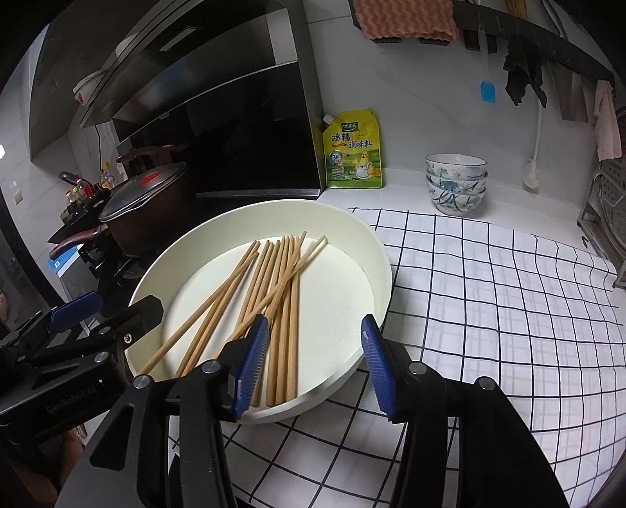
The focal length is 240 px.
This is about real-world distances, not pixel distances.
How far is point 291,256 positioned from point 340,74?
0.41m

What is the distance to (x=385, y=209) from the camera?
0.39m

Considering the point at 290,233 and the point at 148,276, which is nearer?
the point at 148,276

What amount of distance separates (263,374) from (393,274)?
0.662ft

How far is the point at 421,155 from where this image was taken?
441 millimetres

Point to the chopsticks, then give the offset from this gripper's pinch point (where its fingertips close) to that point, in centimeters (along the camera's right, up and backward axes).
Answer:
[274,297], offset (-4.5, 0.2, -13.4)

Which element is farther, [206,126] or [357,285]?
[206,126]

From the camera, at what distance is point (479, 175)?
0.31 meters

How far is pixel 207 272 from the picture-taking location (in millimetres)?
328

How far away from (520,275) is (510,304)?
0.218ft

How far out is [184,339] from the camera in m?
0.25

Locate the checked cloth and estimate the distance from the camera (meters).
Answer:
(489, 293), 0.249 meters

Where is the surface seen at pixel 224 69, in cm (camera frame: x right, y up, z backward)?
(-19.8, 43.8, -37.0)

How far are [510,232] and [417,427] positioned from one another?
15.21 inches

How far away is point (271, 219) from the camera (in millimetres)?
346

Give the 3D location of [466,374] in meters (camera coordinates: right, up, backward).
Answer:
(0.151, -0.108, -0.186)

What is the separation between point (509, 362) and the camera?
0.586 feet

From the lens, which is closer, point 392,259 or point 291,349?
point 291,349

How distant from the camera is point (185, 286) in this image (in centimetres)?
31.3
